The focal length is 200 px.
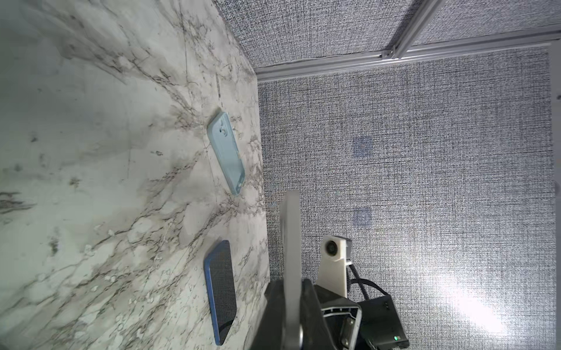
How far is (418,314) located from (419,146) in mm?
550

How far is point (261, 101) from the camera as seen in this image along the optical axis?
0.71 m

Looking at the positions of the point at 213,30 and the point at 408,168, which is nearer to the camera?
the point at 213,30

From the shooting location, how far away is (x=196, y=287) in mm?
271

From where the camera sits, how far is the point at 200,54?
31.8cm

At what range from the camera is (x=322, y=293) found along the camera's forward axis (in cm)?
27.0

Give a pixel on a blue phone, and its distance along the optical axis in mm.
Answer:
(221,291), 322 mm

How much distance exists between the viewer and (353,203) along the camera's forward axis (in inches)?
27.35

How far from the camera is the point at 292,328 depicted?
0.07 m

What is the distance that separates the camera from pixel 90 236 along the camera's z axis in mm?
149

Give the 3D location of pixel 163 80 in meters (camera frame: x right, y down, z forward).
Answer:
(-0.148, -0.110, 0.233)

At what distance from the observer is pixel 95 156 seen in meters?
0.16

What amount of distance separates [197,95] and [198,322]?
31.0 cm

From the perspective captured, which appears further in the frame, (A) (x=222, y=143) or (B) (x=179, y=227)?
(A) (x=222, y=143)

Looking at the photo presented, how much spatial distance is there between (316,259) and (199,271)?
20.65 inches

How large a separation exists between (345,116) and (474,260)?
62.5cm

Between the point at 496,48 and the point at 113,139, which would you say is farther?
the point at 496,48

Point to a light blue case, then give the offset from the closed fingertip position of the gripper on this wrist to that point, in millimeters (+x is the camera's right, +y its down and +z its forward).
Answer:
[226,152], offset (-121, -101, 291)

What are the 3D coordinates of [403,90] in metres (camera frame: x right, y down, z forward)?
(0.384, -0.278, 0.654)
